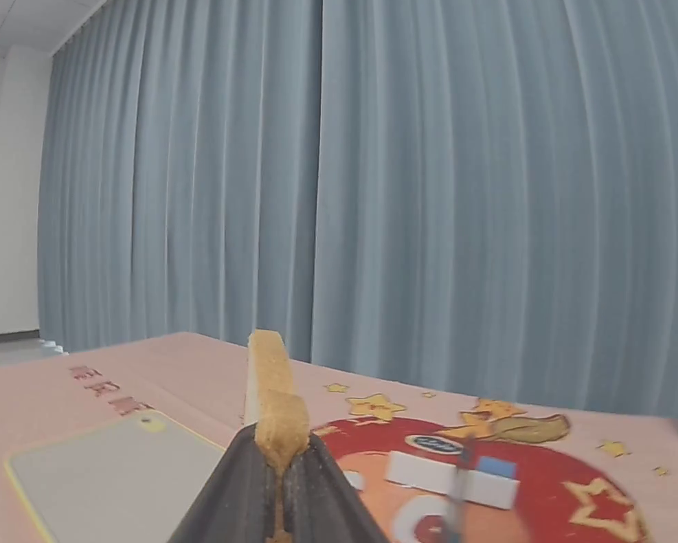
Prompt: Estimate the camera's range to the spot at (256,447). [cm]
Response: approximately 8.1 cm

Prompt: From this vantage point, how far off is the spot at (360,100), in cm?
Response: approximately 111.4 cm

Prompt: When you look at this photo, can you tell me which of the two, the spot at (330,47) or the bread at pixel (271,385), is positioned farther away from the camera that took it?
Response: the spot at (330,47)

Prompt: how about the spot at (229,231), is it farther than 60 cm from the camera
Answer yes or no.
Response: yes

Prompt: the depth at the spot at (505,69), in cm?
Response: approximately 87.2 cm

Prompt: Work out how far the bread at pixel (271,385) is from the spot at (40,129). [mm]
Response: approximately 3905 mm

